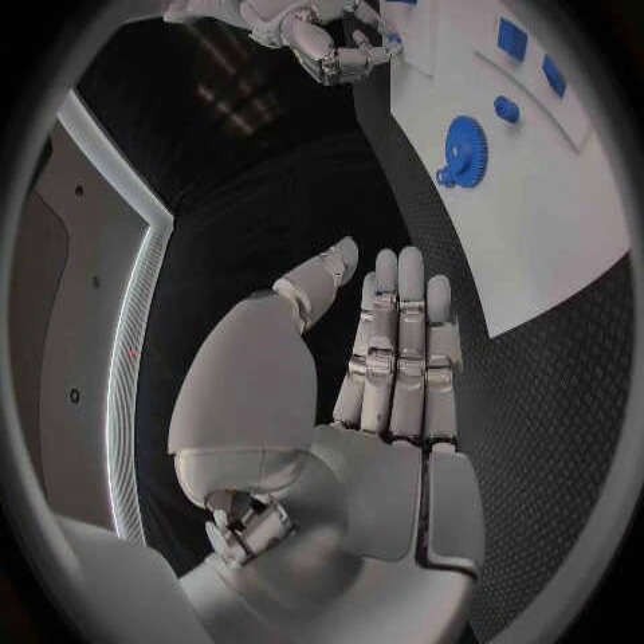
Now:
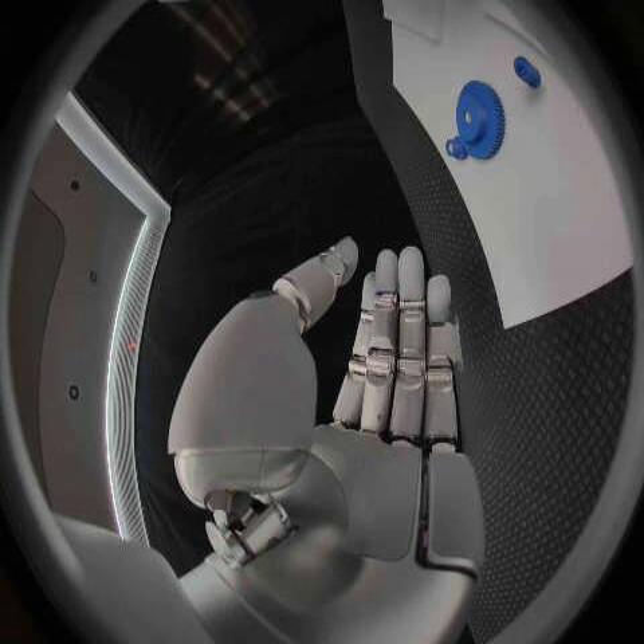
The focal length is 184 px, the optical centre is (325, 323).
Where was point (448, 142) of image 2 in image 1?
[438, 172]
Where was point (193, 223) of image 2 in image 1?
[196, 233]
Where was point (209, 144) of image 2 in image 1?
[213, 156]
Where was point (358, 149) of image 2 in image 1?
[357, 164]
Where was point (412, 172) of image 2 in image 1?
[407, 191]
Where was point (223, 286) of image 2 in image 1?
[225, 296]
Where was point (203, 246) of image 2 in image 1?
[205, 256]
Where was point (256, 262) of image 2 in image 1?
[258, 273]
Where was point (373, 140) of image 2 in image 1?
[372, 154]
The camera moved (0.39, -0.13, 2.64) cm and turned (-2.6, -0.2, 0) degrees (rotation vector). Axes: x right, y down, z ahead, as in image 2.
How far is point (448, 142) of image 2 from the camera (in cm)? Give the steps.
In image 1: (438, 172)
Lens distortion: too large to triangulate
Depth ≈ 13.5 cm
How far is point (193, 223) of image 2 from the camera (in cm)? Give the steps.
In image 1: (196, 233)
Lens distortion: too large to triangulate
Depth ≈ 114.9 cm
